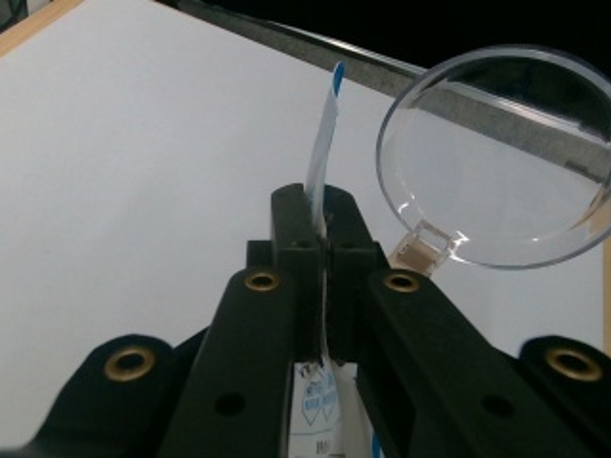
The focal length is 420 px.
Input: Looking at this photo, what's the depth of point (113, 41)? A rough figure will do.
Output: 36 cm
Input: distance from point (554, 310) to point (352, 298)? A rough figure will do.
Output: 27 cm
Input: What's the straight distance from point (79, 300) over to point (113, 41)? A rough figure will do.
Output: 25 cm
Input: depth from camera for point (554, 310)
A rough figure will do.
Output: 30 cm
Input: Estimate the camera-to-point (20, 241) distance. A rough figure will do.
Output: 25 cm
